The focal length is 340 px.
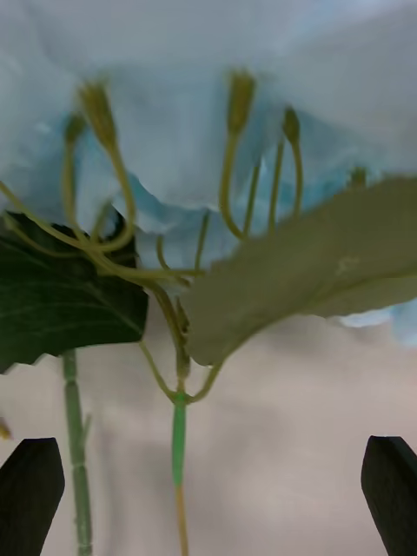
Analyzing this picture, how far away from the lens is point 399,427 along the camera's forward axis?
0.135 metres

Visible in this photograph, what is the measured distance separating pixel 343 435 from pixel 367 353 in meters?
0.035

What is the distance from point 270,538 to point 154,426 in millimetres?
69

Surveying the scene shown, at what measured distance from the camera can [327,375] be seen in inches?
5.37

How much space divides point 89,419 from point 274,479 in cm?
8.3

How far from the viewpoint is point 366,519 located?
0.457ft

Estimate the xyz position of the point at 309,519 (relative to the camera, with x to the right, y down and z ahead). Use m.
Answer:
(0.044, 0.101, 0.141)

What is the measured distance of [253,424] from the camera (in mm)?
141

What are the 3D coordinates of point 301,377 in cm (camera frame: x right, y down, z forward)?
(3.9, 4.0, 13.7)

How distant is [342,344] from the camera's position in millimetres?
135

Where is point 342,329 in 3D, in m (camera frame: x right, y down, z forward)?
(0.055, 0.020, 0.135)

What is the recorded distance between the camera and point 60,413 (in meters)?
0.150

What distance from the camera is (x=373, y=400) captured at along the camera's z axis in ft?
0.444

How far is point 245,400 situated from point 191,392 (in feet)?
0.074

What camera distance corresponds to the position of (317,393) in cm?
13.7

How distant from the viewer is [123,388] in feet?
0.477

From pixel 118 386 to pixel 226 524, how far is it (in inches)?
2.98

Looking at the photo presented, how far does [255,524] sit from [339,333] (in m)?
0.090
